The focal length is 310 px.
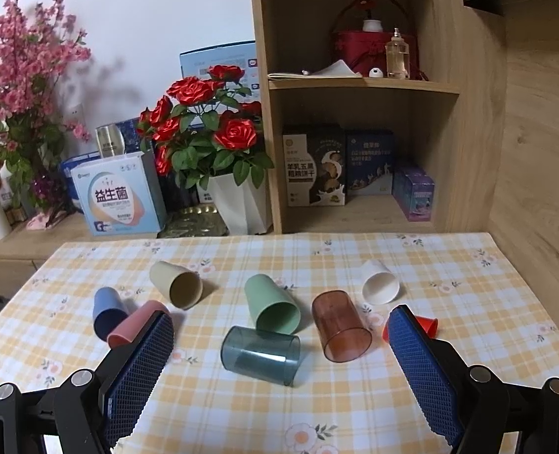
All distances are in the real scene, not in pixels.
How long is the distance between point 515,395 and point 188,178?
68.6cm

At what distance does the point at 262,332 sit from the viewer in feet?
1.272

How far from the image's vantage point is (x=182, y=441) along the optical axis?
29.6 cm

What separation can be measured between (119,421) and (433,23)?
85.5 centimetres

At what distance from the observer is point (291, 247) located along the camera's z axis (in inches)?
26.61

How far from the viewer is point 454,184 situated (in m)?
0.622

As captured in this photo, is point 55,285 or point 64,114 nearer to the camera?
point 55,285

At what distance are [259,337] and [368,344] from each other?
151mm

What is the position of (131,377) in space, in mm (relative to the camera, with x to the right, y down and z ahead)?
(-45, 46, 78)

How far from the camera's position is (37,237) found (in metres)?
0.923

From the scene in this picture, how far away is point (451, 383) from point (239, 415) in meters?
0.343

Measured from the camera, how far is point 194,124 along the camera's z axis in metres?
0.584

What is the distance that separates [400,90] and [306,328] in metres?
0.779

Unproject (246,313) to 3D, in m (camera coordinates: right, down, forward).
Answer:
(-0.056, 0.147, 0.503)

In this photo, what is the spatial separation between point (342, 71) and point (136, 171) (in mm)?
595

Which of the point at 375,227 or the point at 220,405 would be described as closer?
the point at 220,405

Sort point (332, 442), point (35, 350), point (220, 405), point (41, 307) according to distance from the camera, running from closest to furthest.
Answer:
point (332, 442) < point (220, 405) < point (35, 350) < point (41, 307)

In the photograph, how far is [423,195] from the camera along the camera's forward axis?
74.5cm

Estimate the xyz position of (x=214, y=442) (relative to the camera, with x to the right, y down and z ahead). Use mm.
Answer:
(-79, 260, 297)

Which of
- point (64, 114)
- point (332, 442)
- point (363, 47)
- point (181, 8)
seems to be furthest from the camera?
point (64, 114)

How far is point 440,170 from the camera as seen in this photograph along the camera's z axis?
0.685 m

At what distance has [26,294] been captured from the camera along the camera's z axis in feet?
1.848

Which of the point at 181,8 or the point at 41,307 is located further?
the point at 181,8
